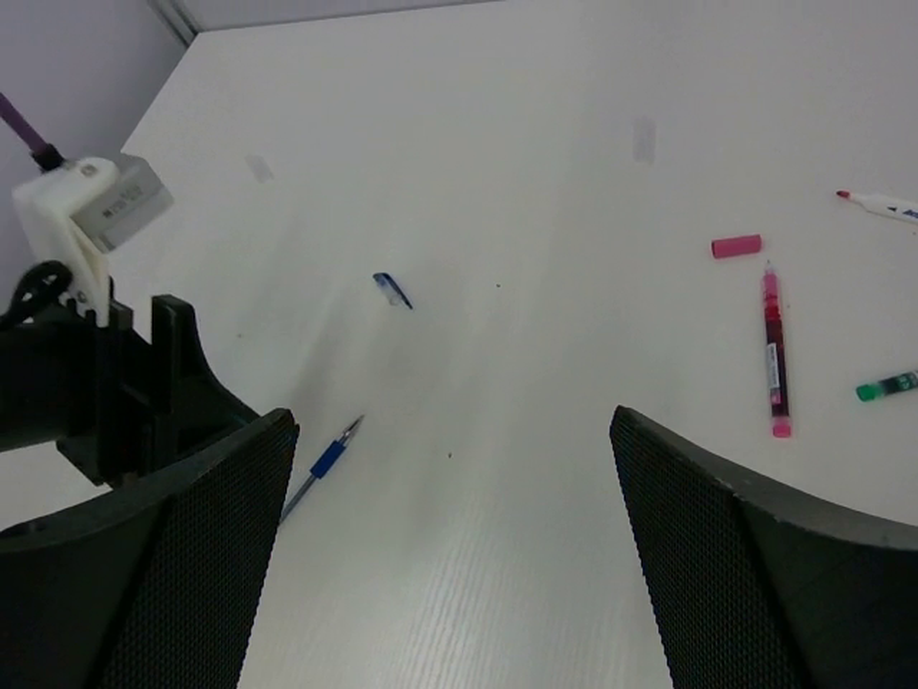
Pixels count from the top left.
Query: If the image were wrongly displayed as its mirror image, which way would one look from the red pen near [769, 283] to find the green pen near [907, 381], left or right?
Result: left
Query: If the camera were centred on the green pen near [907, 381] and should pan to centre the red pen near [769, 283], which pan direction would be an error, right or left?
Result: right
